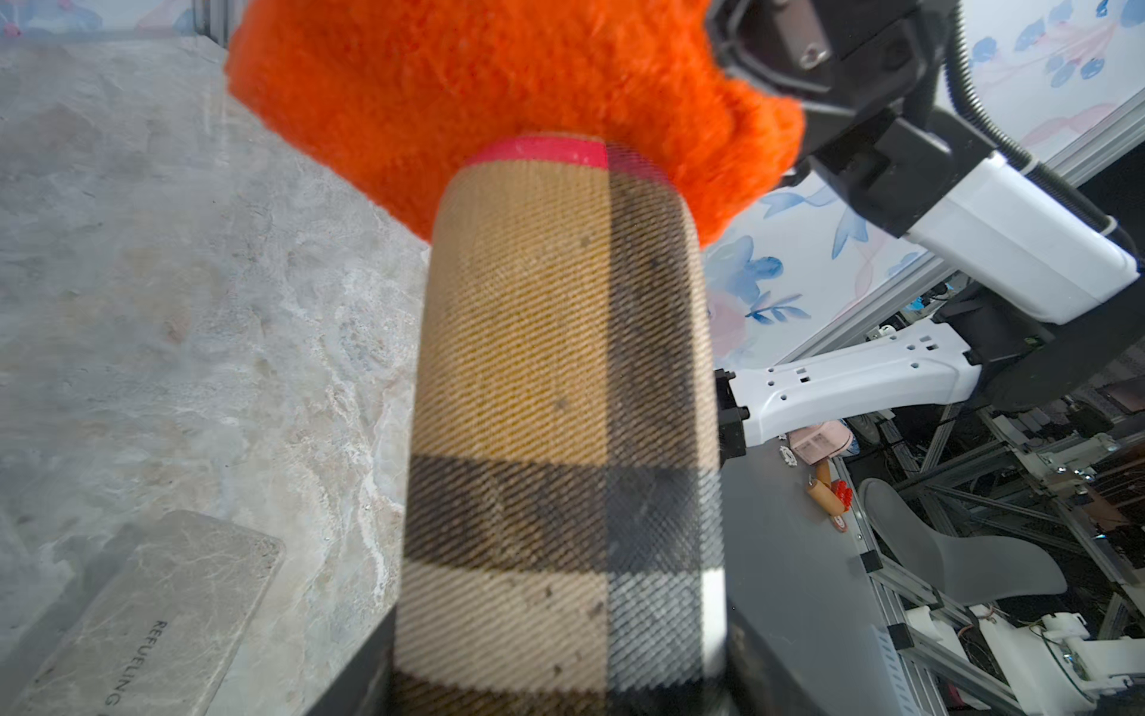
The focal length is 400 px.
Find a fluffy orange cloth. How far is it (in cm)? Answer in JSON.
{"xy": [495, 92], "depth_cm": 9.0}
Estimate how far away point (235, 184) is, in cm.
42.1
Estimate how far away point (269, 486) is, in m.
0.28
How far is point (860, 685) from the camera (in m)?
0.50
